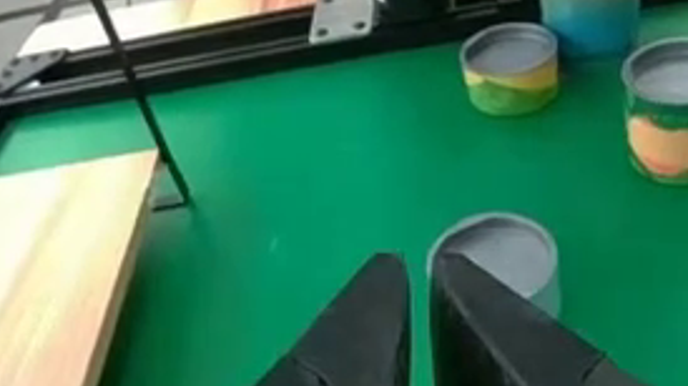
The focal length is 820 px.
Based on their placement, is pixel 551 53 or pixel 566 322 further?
pixel 551 53

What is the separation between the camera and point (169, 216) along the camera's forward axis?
0.551 m

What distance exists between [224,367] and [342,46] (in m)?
0.299

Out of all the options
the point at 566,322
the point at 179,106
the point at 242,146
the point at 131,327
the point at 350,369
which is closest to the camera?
the point at 350,369

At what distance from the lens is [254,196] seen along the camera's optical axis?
54.5cm

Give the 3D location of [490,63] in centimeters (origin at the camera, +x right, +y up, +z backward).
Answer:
(9.8, 8.7, -54.1)

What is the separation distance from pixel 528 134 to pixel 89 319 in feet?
0.949

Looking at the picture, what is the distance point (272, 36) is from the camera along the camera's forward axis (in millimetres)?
692

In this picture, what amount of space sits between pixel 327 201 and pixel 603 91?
19.9 cm

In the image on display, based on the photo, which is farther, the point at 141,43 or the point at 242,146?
the point at 141,43

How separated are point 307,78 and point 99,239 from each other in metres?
0.234

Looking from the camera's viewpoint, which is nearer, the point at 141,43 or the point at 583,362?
the point at 583,362

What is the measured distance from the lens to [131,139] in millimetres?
634

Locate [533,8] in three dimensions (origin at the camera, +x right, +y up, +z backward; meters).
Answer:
(0.146, 0.143, -0.620)

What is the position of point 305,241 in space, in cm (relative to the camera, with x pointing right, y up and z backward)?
(-2.4, -2.9, -49.9)

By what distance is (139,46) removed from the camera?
2.358ft

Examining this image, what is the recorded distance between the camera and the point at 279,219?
0.521 meters

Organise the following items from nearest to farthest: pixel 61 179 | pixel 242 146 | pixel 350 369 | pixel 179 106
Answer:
pixel 350 369
pixel 61 179
pixel 242 146
pixel 179 106

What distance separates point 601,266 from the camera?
1.415ft

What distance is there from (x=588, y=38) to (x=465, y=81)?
9.0cm

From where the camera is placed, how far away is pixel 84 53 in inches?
28.94

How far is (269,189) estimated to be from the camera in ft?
1.800

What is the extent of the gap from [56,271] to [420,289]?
20.4cm
